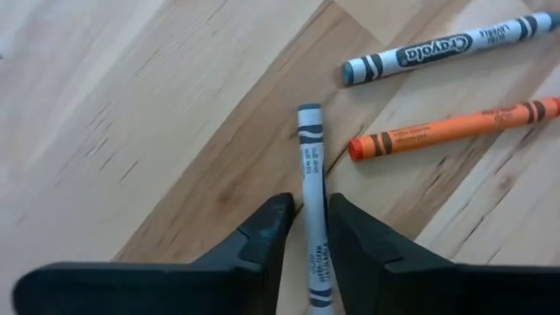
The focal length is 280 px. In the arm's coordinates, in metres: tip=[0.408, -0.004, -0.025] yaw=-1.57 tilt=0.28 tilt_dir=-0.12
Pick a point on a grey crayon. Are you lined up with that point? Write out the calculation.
Grey crayon: pixel (310, 166)
Where the gripper would land: (308, 209)
Gap right in the image ≈ -0.001 m
Gap up in the image ≈ 0.018 m
Image right, in the arm's axes = (cos(yaw), sin(yaw)) = (cos(-1.57), sin(-1.57)) = (0.001, -1.000)
Image up, in the arm's axes = (-sin(yaw), cos(yaw)) = (1.000, 0.001)
Move = gap right * image right + gap up * image up = -0.001 * (0.001, -1.000) + 0.018 * (1.000, 0.001) = (0.018, 0.001) m
Target = tip + move = (0.408, -0.004) + (0.018, 0.001) = (0.426, -0.003) m
Distance to move = sqrt(0.018^2 + 0.001^2) = 0.018 m
Lined up (within 0.02 m)? 0.018 < 0.02, so yes
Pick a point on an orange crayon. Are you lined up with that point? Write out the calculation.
Orange crayon: pixel (448, 129)
Where the gripper would land: (308, 209)
Gap right in the image ≈ 0.043 m
Gap up in the image ≈ 0.030 m
Image right, in the arm's axes = (cos(yaw), sin(yaw)) = (cos(-1.57), sin(-1.57)) = (0.001, -1.000)
Image up, in the arm's axes = (-sin(yaw), cos(yaw)) = (1.000, 0.001)
Move = gap right * image right + gap up * image up = 0.043 * (0.001, -1.000) + 0.030 * (1.000, 0.001) = (0.030, -0.043) m
Target = tip + move = (0.408, -0.004) + (0.030, -0.043) = (0.438, -0.047) m
Distance to move = sqrt(0.030^2 + (-0.043)^2) = 0.052 m
Lined up (within 0.02 m)? 0.052 >= 0.02, so no
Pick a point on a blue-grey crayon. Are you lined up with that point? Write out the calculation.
Blue-grey crayon: pixel (437, 50)
Where the gripper would land: (308, 209)
Gap right in the image ≈ 0.039 m
Gap up in the image ≈ 0.055 m
Image right, in the arm's axes = (cos(yaw), sin(yaw)) = (cos(-1.57), sin(-1.57)) = (0.001, -1.000)
Image up, in the arm's axes = (-sin(yaw), cos(yaw)) = (1.000, 0.001)
Move = gap right * image right + gap up * image up = 0.039 * (0.001, -1.000) + 0.055 * (1.000, 0.001) = (0.055, -0.039) m
Target = tip + move = (0.408, -0.004) + (0.055, -0.039) = (0.463, -0.043) m
Distance to move = sqrt(0.055^2 + (-0.039)^2) = 0.067 m
Lined up (within 0.02 m)? 0.067 >= 0.02, so no
